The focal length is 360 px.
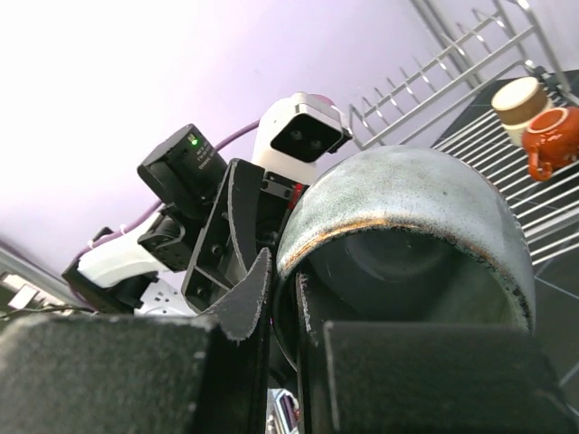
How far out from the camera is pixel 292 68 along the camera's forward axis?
2.559 ft

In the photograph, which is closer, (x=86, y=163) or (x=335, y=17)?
(x=86, y=163)

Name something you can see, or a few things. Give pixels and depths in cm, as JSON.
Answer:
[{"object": "mug wall", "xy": [407, 203], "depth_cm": 10.4}, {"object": "grip", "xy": [248, 302], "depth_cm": 9.1}]

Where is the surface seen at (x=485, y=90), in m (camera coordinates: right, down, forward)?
(0.464, -0.301, 0.838)

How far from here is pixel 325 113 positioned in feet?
0.82

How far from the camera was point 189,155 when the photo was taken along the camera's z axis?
289 millimetres

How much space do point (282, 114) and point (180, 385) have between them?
0.24 meters

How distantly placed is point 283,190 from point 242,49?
1.938ft

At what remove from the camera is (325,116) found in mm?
250

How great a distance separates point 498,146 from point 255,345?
2.442ft

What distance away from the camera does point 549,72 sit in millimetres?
677

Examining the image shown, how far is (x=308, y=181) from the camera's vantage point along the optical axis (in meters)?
0.28

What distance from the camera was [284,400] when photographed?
0.66m

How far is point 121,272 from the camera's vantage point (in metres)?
0.47

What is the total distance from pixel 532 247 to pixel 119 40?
0.80m

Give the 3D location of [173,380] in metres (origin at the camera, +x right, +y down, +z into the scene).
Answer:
(-0.011, 0.015, 0.032)

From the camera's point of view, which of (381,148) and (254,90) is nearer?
(381,148)

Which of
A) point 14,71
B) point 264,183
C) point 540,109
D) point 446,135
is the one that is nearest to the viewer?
point 264,183
